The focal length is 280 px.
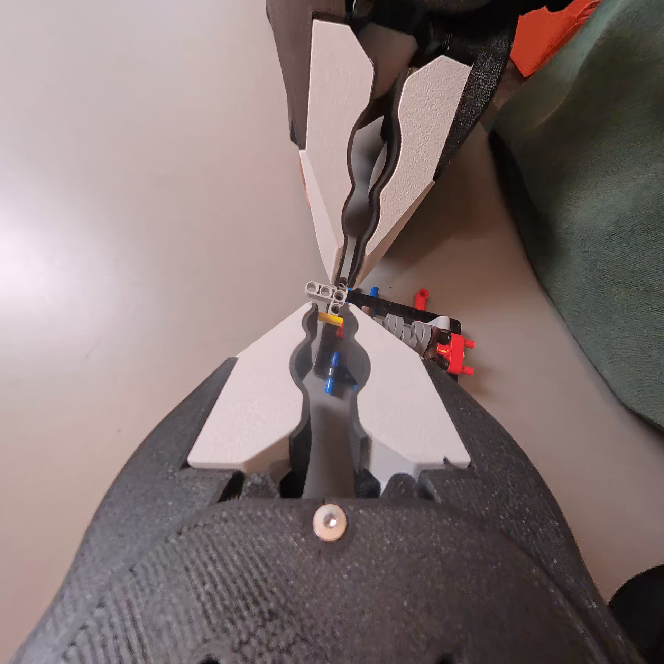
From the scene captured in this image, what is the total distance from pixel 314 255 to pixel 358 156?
0.315 ft

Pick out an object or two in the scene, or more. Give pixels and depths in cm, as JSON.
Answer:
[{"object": "green sleeve", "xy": [592, 216], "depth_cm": 18.4}, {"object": "grey L-shaped beam", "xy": [326, 292], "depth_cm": 15.8}]

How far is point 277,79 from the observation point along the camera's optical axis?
0.218m

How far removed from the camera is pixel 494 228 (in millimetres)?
227

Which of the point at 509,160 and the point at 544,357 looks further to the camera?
the point at 509,160

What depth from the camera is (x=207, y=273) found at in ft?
0.544

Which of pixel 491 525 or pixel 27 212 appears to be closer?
pixel 491 525

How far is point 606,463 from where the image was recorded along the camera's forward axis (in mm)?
191

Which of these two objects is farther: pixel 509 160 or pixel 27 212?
pixel 509 160

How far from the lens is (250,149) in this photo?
196mm

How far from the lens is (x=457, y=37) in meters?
0.107

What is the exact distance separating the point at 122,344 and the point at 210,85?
195 mm

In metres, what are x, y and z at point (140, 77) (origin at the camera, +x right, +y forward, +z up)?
(-0.131, 0.191, 0.174)

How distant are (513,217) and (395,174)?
0.169m

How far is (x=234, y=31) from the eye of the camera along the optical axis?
221 mm

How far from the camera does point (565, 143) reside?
193 mm

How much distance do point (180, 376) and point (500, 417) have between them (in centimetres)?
19.7

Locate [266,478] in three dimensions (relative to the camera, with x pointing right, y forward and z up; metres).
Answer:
(-0.014, 0.060, -0.032)
